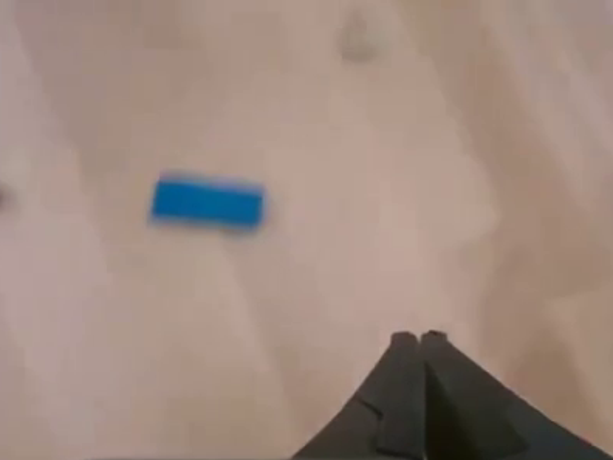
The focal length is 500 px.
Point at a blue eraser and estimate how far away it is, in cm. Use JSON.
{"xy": [206, 202], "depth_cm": 23.3}
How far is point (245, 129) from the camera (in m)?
0.250
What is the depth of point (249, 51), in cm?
25.9
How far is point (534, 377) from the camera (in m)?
0.256
